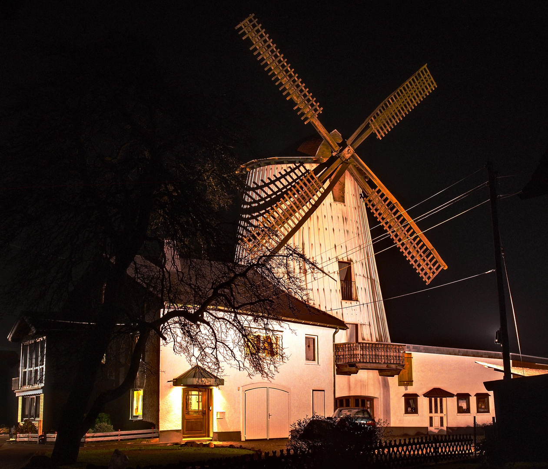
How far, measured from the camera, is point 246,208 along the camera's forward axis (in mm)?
31562

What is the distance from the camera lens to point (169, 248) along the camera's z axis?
1661 centimetres

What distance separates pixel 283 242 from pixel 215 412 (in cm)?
834

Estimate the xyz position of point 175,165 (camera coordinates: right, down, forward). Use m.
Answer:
(-2.57, -1.81, 15.69)

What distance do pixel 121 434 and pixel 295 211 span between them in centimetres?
1351

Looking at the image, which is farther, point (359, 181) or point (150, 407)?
point (359, 181)

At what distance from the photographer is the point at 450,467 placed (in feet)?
50.8

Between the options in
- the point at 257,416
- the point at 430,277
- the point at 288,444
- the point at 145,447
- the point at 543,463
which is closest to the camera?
the point at 543,463

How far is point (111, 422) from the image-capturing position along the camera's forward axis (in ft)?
85.6

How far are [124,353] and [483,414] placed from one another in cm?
2144

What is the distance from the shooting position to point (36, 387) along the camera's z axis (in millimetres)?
29094

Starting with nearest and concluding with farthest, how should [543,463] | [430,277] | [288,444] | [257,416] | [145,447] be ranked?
1. [543,463]
2. [288,444]
3. [145,447]
4. [257,416]
5. [430,277]

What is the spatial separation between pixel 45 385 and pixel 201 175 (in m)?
17.3

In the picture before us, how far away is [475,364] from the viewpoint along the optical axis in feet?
115

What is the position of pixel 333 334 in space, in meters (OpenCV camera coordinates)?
(2.92, 4.96, 29.67)

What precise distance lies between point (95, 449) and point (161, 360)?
13.3 feet

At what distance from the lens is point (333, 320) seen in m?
30.0

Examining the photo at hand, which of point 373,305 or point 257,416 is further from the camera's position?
point 373,305

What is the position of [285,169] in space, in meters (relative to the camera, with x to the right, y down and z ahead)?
(0.62, -3.46, 31.73)

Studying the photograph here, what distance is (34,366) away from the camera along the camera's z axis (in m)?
29.8

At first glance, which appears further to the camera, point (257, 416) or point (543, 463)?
point (257, 416)

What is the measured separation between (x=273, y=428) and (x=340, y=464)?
47.2 ft

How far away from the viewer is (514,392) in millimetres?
12414
